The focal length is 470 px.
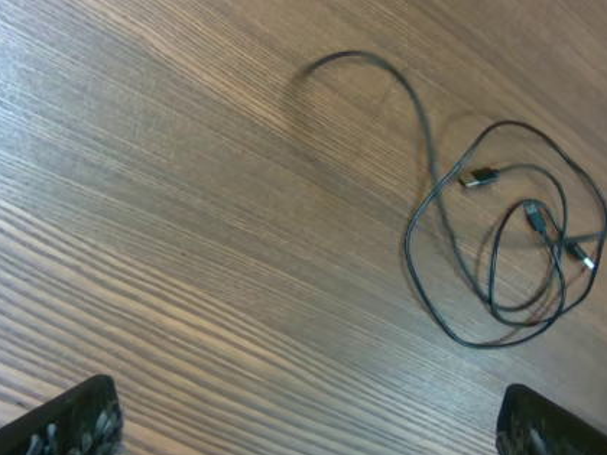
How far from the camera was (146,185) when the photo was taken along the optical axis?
29.8cm

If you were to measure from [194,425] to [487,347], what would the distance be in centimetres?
24.2

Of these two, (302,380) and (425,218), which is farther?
(425,218)

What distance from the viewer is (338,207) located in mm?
342

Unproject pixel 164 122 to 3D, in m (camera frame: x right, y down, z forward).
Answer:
(-0.088, -0.067, 0.302)

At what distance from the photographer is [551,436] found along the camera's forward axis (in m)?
0.074

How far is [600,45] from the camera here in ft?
1.427

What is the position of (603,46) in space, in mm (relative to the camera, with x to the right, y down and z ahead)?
(285, -171, 436)

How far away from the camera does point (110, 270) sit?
11.43 inches

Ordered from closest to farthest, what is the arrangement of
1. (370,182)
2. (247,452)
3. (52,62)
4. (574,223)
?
(52,62)
(247,452)
(370,182)
(574,223)

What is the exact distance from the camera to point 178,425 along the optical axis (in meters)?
0.303

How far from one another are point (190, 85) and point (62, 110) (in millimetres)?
77

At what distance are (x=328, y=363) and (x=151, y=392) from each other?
122 millimetres

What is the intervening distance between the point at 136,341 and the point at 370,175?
0.651ft

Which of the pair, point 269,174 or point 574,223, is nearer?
point 269,174

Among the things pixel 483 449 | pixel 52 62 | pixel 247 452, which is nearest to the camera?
pixel 52 62

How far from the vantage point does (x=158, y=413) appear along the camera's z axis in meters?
0.299

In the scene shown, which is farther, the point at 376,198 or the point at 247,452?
the point at 376,198

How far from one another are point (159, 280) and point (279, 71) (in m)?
0.163

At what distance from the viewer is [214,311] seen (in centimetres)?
31.1

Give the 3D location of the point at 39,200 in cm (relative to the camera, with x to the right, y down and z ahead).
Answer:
(-15.4, -1.6, 27.8)

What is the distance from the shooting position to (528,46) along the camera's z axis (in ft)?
1.329

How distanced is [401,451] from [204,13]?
0.347 metres
